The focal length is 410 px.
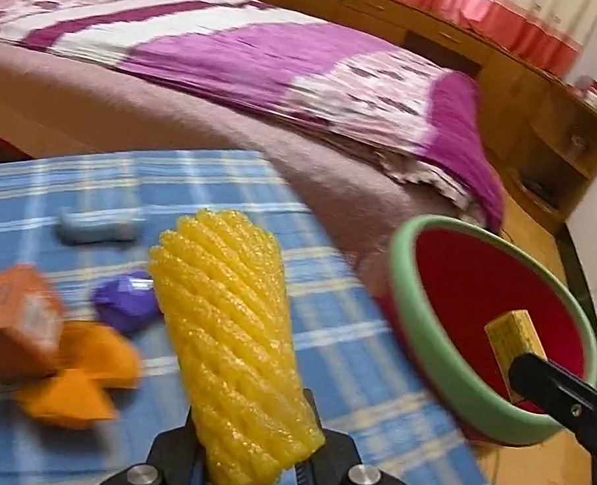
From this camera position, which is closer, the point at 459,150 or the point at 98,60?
the point at 459,150

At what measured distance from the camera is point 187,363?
8.4 centimetres

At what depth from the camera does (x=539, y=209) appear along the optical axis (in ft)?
6.981

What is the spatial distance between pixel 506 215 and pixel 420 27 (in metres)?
1.496

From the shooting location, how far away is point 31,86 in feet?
2.769

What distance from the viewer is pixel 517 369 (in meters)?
0.154

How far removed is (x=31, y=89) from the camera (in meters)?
0.849

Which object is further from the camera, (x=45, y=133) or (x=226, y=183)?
(x=45, y=133)

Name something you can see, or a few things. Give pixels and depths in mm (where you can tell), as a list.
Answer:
- orange box [14,321]: 153 mm
- orange wrapper [83,377]: 179 mm
- blue-grey tube [100,226]: 277 mm
- yellow foam fruit net [235,347]
- bed [231,58]: 844 mm
- purple wrapper [129,301]: 223 mm

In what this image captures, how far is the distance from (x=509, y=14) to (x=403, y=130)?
2.742 m

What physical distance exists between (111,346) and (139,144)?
2.337 ft

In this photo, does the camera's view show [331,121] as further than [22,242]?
Yes

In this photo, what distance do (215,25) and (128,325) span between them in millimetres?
1358

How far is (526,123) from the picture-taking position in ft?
7.633

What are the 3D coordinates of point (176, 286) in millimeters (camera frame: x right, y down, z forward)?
(-30, 11, 96)

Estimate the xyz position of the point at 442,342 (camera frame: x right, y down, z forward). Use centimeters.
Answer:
(10.3, 6.8, 26.6)

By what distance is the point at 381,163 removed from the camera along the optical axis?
736 millimetres

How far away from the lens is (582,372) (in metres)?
0.309
